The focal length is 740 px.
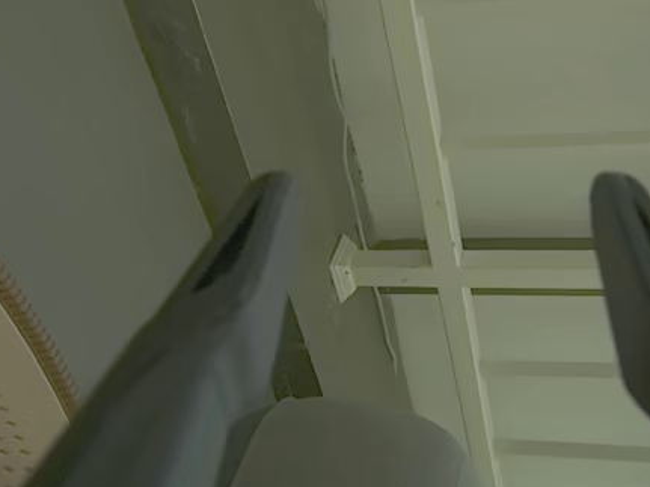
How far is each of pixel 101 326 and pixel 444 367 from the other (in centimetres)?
82.8

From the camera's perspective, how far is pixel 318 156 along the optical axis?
1.024 m

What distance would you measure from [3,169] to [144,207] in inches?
7.20

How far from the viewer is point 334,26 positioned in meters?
1.054

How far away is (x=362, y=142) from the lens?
1.164 m

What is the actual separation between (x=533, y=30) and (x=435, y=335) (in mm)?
617

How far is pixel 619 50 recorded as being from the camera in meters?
0.971

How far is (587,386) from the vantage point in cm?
113.9

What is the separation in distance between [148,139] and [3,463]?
36.6cm

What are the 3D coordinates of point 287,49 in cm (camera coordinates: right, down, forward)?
(-4.9, -24.8, 92.8)

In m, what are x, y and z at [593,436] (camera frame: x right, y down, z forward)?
(0.438, 0.316, 1.202)

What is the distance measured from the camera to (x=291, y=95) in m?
0.947

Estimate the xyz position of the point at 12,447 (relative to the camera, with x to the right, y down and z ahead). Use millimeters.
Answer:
(-203, 132, 525)

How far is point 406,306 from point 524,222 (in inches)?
12.30

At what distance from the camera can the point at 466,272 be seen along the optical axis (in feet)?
3.332

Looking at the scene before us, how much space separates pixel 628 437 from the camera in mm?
1183

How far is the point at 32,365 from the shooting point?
485 millimetres

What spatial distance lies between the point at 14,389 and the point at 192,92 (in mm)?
389
